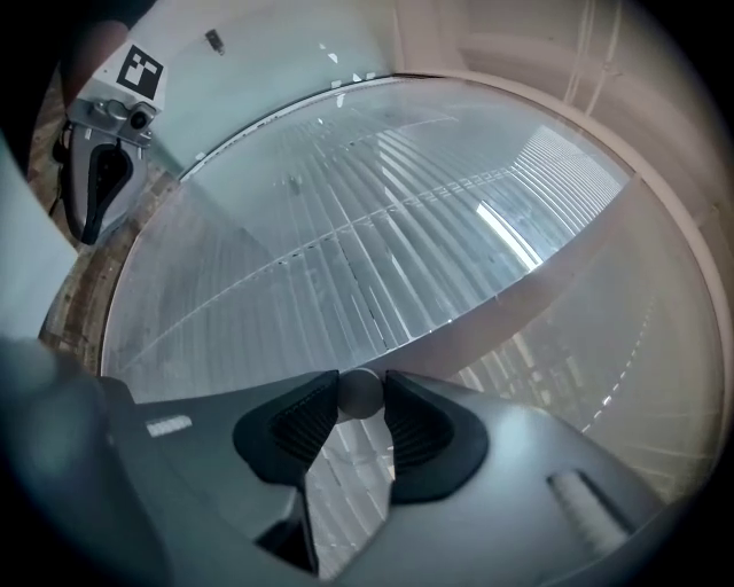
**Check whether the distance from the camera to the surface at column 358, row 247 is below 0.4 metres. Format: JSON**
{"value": true}

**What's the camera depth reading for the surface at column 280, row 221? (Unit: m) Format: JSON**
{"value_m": 0.238}

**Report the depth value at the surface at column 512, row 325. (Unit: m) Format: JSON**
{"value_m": 0.106}

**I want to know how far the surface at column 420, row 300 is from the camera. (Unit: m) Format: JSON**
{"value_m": 0.146}

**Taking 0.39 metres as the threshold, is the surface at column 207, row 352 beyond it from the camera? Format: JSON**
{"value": false}

